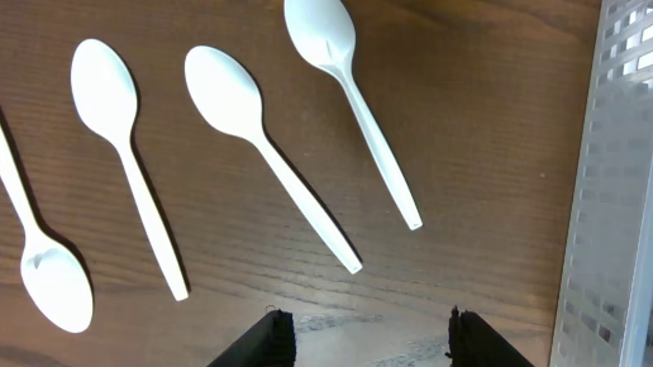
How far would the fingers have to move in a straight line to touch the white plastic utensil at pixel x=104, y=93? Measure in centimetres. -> ~23.9cm.
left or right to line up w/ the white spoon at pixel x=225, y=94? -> Left.
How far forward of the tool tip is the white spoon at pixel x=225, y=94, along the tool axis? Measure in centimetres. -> ~17.7cm.
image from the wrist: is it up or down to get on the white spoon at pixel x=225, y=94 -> Up.
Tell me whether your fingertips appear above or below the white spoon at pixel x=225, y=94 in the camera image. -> Below.
